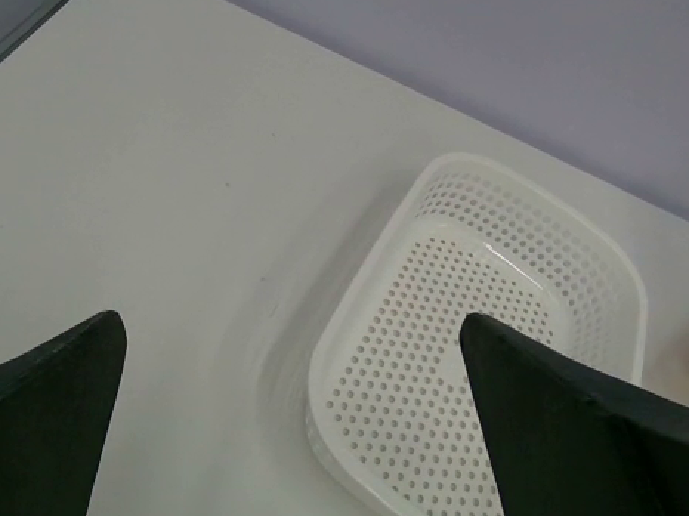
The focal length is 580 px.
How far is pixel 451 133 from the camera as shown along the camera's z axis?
71.6 cm

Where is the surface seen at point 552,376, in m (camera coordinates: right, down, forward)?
(0.037, 0.021, 0.105)

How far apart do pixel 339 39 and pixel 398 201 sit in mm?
243

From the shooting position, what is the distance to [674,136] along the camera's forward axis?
72.4cm

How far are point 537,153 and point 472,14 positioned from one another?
20.2 cm

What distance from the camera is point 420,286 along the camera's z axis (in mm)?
558

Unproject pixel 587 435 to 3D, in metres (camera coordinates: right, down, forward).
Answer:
(0.038, 0.028, 0.092)

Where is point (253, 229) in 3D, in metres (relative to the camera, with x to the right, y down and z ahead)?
(-0.084, -0.026, 0.528)

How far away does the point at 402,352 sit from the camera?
1.674ft

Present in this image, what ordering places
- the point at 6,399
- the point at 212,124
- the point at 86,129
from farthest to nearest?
the point at 212,124 > the point at 86,129 > the point at 6,399

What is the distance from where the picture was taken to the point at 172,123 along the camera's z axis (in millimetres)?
563

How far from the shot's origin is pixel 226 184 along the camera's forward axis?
21.52 inches

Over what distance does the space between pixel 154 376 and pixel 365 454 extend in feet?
0.566

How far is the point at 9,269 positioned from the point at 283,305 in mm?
219

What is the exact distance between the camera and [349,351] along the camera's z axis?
19.32 inches

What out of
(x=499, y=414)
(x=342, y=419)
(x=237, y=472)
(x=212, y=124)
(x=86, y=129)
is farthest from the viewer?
(x=212, y=124)

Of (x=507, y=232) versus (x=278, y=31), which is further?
(x=278, y=31)

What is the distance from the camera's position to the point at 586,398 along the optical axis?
94 mm

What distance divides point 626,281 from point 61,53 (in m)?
0.594

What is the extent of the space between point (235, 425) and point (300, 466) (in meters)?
0.057

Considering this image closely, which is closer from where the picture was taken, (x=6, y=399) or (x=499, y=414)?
(x=6, y=399)

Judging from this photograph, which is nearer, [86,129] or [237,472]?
[237,472]

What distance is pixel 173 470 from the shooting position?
0.391 meters
